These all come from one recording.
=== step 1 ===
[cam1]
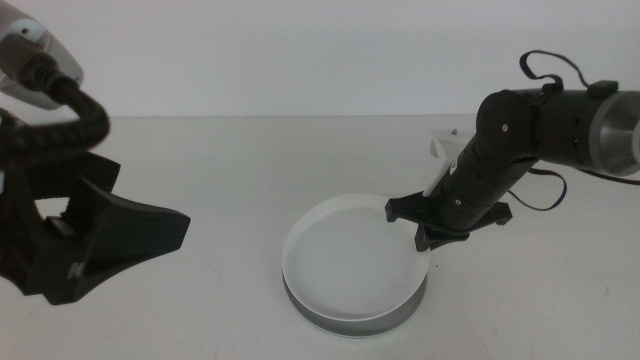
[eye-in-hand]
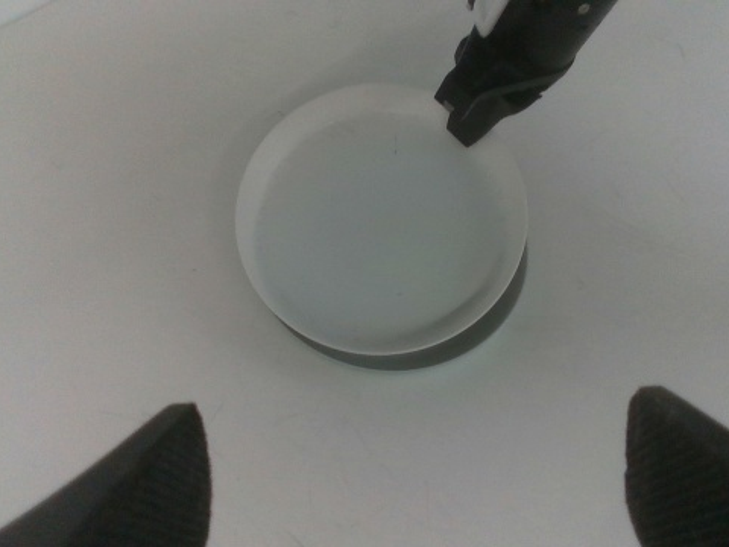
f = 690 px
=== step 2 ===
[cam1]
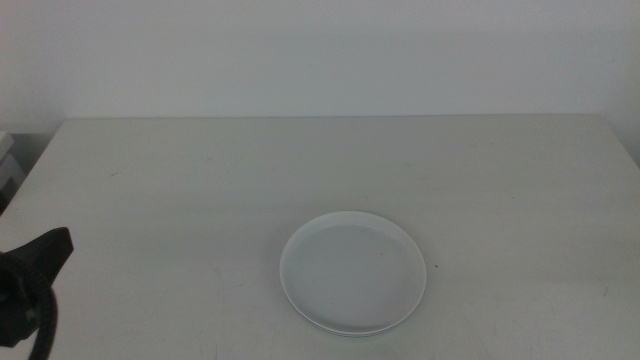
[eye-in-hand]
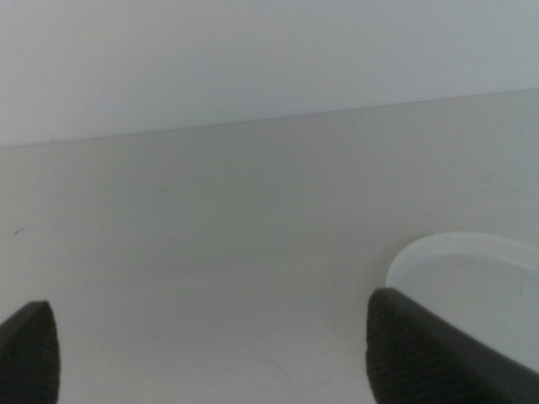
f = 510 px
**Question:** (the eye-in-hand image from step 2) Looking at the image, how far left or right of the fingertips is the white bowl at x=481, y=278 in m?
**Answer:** About 0.258 meters right.

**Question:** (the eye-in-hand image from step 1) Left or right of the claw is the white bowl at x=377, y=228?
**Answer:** Hmm, left.

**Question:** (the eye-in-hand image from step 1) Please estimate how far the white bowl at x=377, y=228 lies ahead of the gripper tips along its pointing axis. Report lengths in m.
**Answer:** The white bowl at x=377, y=228 is 0.378 meters ahead.

